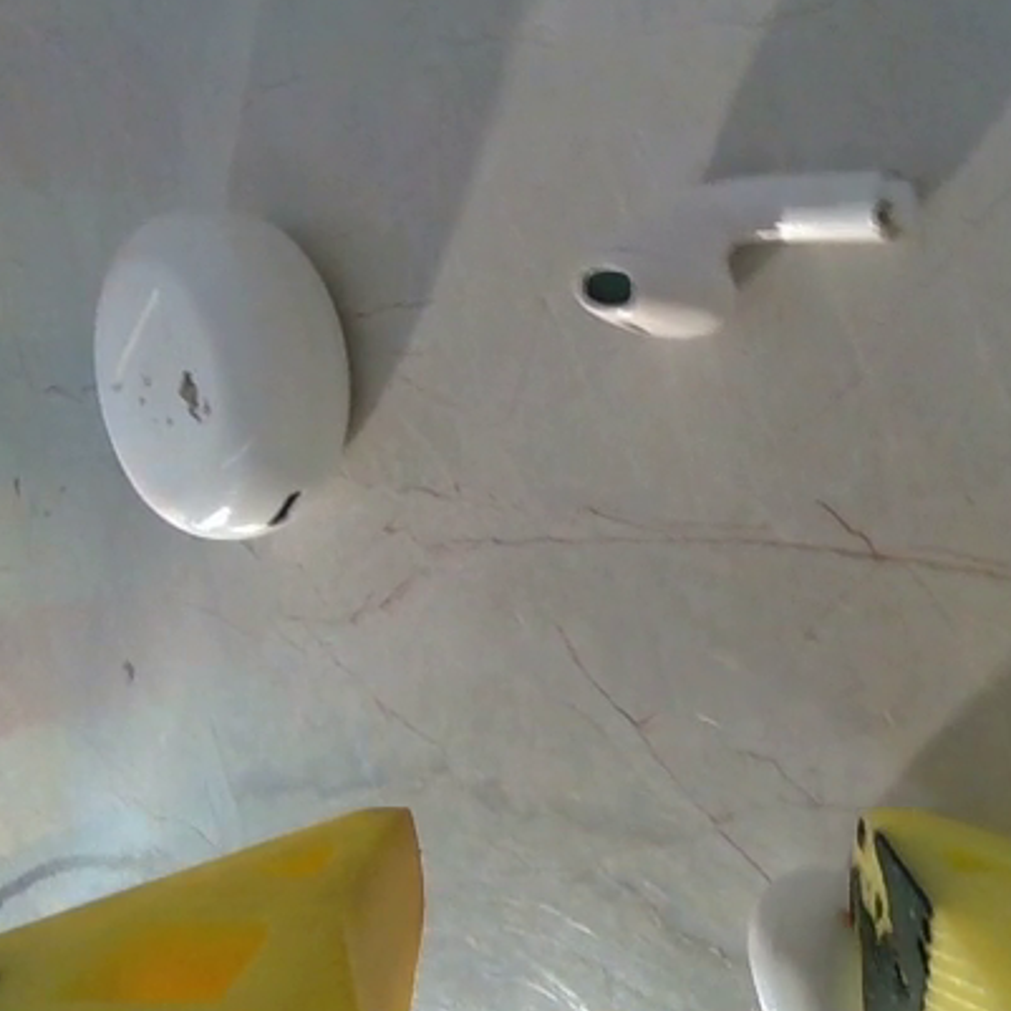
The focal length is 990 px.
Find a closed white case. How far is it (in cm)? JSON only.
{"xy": [223, 376], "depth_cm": 13.3}
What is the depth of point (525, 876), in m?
0.139
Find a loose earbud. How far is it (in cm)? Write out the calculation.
Location: (694, 271)
Endpoints: (593, 314), (877, 172)
Size in the image = sqrt((877 - 593)**2 + (314 - 172)**2) = 318 px
Real size ~ 3.0 cm
Distance = focal length * real size / size in the image = 990 * 3.0 / 318 = 9.3 cm
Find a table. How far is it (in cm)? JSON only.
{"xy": [656, 636], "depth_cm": 11.8}
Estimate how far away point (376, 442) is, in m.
0.146
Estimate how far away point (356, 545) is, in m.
0.153
